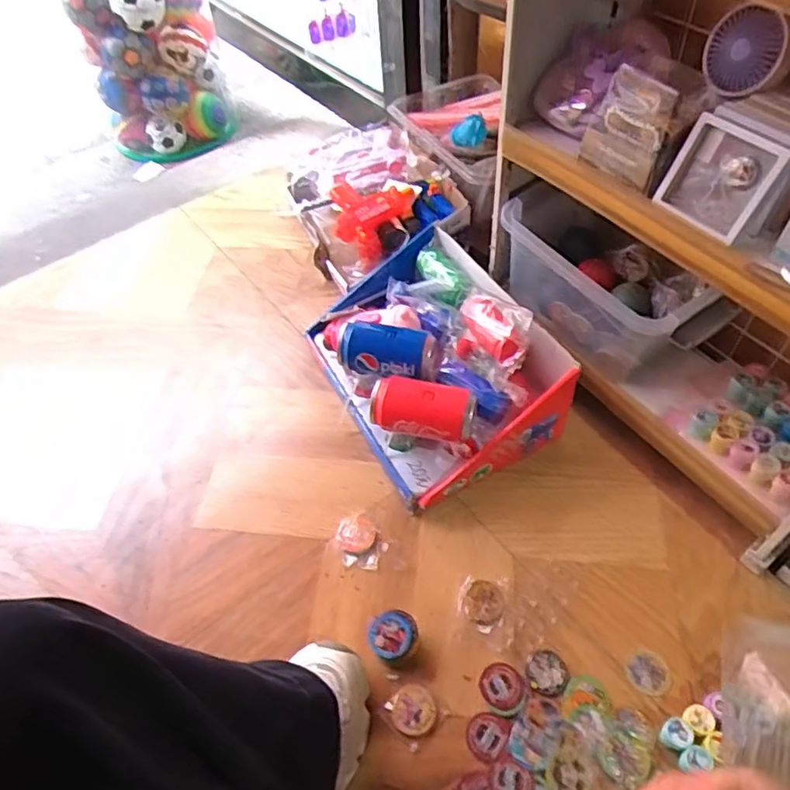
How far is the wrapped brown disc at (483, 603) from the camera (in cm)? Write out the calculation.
Endpoints: (483, 579), (483, 626)
Real size ≈ 5.4 cm
Apparent size = 626 - 579 = 47 px
Focal length ≈ 610 px
Depth = focal length · real size / apparent size = 610 · 5.4 / 47 = 70.1 cm
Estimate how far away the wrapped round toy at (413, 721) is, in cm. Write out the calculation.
Endpoints: (434, 695), (395, 736)
Real size ≈ 6.0 cm
Apparent size = √((434 - 395)² + (736 - 695)²) = 57 px
Depth = focal length · real size / apparent size = 610 · 6.0 / 57 = 64.2 cm
